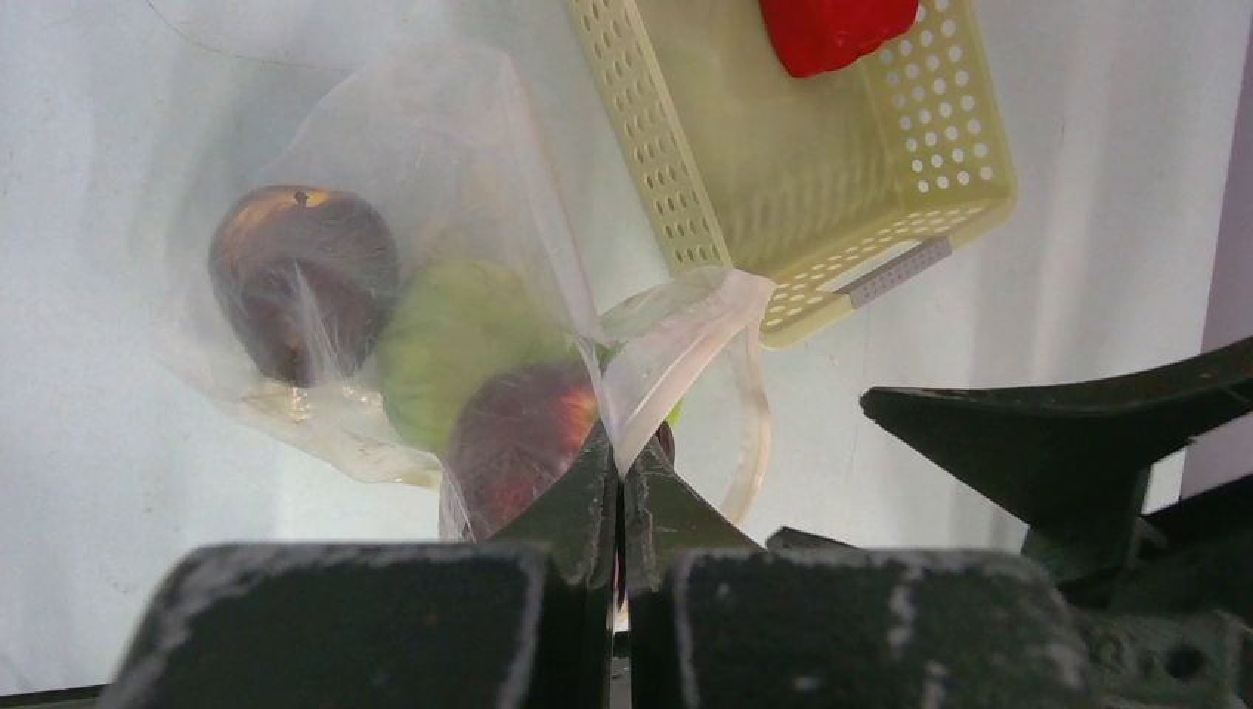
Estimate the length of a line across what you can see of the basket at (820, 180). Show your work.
Real size ~ 21.5 cm
Edges: (638, 188), (983, 54)
Size in pixels = sqrt((983 - 638)**2 + (188 - 54)**2) = 370 px
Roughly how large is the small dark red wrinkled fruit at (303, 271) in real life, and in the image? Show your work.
Real size ~ 9.6 cm
Edges: (303, 186), (303, 386)
Size in pixels = 386 - 186 = 200 px
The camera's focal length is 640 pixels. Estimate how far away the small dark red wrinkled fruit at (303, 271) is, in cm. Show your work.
Depth = focal length * real size / size in pixels = 640 * 9.6 / 200 = 30.7 cm
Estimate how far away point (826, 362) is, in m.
0.445
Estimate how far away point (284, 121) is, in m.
0.303
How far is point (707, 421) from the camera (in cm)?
39.6
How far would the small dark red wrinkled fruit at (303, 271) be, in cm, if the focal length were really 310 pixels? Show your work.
Depth = focal length * real size / size in pixels = 310 * 9.6 / 200 = 14.9 cm
